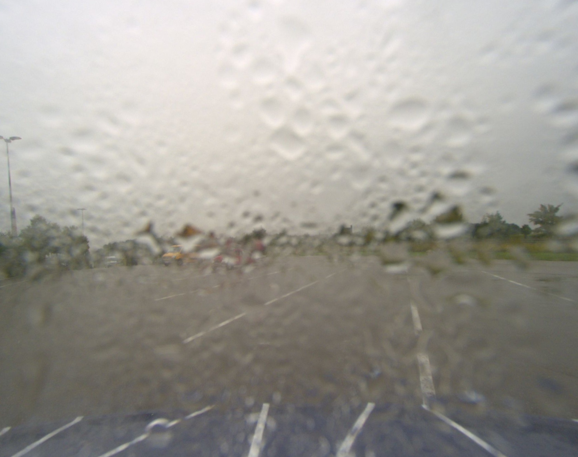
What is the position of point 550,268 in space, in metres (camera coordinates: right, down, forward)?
(13.23, 2.09, 16.76)

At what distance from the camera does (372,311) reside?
302 inches

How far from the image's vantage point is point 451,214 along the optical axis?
57.8 m

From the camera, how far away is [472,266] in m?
19.0

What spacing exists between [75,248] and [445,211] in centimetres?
6000

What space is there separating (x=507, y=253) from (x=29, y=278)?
108 ft

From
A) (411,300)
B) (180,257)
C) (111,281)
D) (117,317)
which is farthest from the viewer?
(180,257)

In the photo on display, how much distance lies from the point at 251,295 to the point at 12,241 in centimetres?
2254

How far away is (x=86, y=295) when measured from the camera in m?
11.1

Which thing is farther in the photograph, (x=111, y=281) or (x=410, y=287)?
(x=111, y=281)

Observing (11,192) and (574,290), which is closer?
(574,290)

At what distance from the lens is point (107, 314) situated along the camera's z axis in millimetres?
7729

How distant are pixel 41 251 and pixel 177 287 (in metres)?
20.9

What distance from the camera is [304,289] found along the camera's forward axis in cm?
1151

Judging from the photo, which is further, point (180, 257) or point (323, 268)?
point (180, 257)

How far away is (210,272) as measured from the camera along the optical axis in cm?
2021

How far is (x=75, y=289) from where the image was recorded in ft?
41.8

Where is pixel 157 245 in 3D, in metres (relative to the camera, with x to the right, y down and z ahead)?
(-23.07, 3.02, 52.57)

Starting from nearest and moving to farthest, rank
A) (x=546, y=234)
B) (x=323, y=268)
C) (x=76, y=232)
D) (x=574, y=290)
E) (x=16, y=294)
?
(x=574, y=290), (x=16, y=294), (x=323, y=268), (x=76, y=232), (x=546, y=234)

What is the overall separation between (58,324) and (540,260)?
25.0m

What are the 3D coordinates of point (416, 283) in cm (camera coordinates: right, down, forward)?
(499, 222, 1265)

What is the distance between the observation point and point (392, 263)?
77.7 feet

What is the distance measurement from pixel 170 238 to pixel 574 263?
51178mm
